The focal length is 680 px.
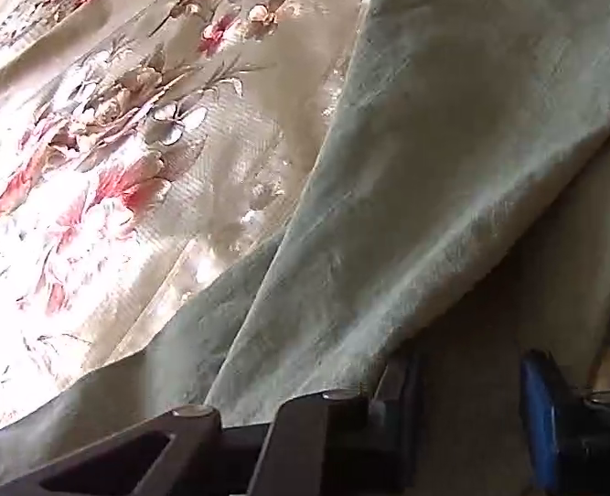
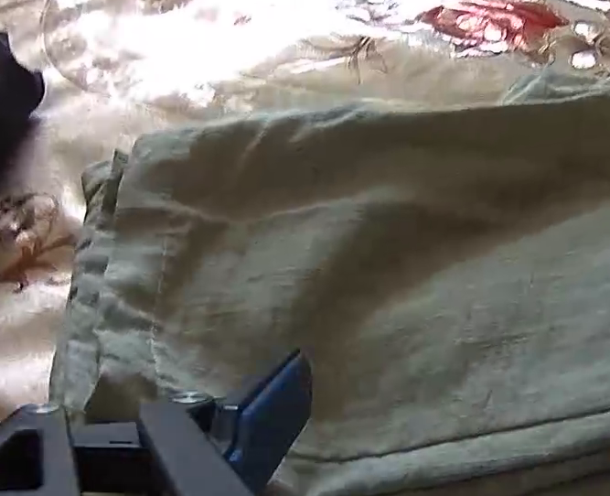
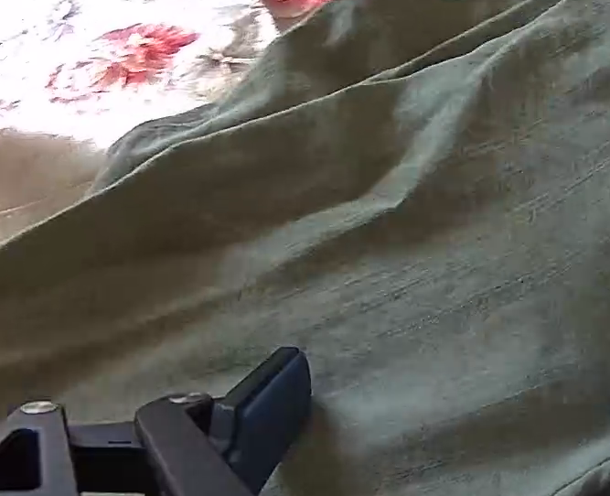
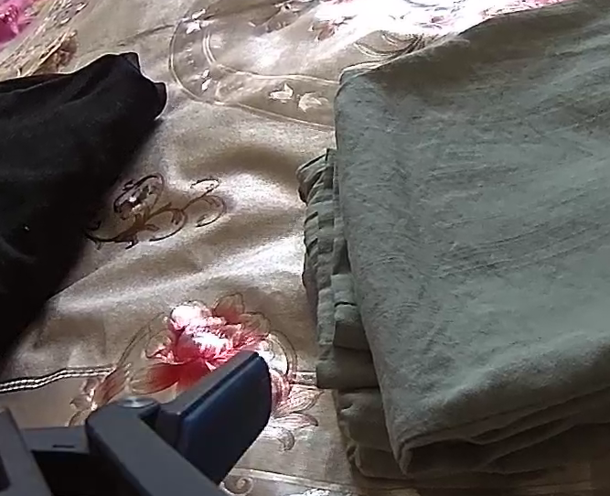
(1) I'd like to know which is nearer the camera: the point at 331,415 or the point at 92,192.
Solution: The point at 331,415
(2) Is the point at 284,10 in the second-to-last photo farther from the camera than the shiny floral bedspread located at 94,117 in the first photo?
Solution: No
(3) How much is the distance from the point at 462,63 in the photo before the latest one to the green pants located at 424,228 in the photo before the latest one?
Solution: 6.3 centimetres
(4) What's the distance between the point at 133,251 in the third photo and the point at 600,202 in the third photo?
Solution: 13.1 centimetres
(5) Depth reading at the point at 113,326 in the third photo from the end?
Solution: 19.4 centimetres
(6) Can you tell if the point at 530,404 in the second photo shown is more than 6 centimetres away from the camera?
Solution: Yes
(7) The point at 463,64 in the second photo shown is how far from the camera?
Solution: 31.0 centimetres
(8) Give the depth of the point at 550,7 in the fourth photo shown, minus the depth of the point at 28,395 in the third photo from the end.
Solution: 7.9 centimetres
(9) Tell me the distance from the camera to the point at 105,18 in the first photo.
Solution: 56.1 centimetres
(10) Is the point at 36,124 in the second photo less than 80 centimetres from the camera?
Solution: Yes
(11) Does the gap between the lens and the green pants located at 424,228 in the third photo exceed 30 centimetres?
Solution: No
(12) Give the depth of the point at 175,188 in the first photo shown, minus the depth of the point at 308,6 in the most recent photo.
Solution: -16.3 centimetres
